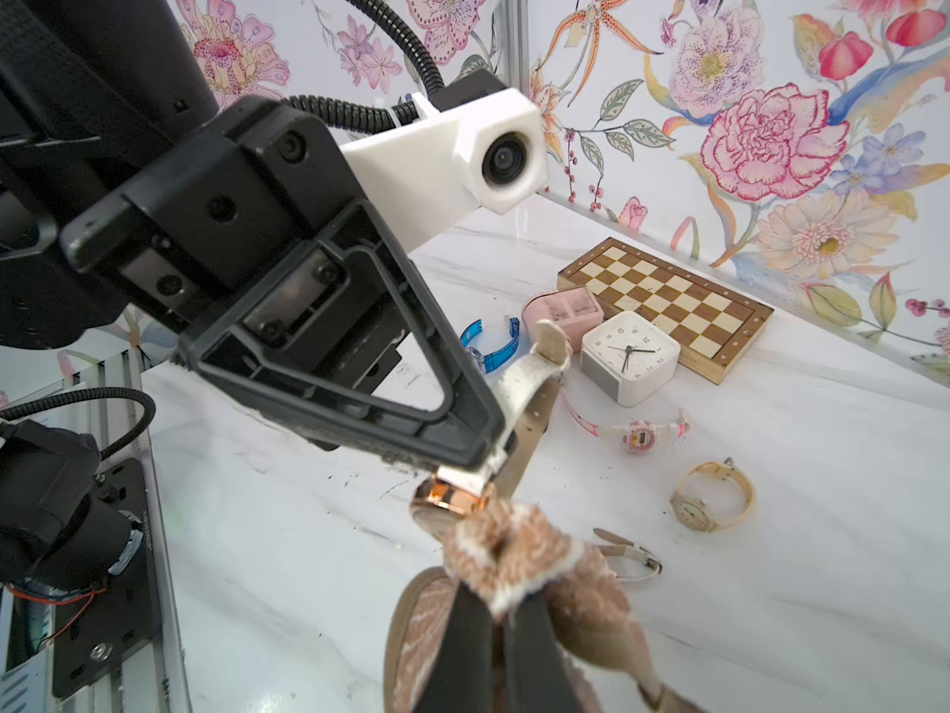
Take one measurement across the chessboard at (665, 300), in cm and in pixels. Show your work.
Real span ≈ 24.4 cm
Opposite edges: (583, 254), (747, 347)
Span in the image = √((747 - 583)² + (347 - 254)²) = 189 px
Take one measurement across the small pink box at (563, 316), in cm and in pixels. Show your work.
Real span ≈ 7.4 cm
Opposite edges: (538, 296), (584, 333)
Span in the image = √((584 - 538)² + (333 - 296)²) = 59 px
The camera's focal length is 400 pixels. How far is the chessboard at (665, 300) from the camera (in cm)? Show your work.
Distance from the camera = focal length · real span / span in the image = 400 · 24.4 / 189 = 51.6 cm
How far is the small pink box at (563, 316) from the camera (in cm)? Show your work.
Distance from the camera = focal length · real span / span in the image = 400 · 7.4 / 59 = 50.2 cm
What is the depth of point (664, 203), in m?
0.65
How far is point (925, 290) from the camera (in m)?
0.44
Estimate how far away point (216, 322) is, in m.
0.10
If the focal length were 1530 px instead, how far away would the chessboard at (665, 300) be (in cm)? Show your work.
Distance from the camera = focal length · real span / span in the image = 1530 · 24.4 / 189 = 197.5 cm
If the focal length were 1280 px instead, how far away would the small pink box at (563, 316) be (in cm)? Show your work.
Distance from the camera = focal length · real span / span in the image = 1280 · 7.4 / 59 = 160.5 cm
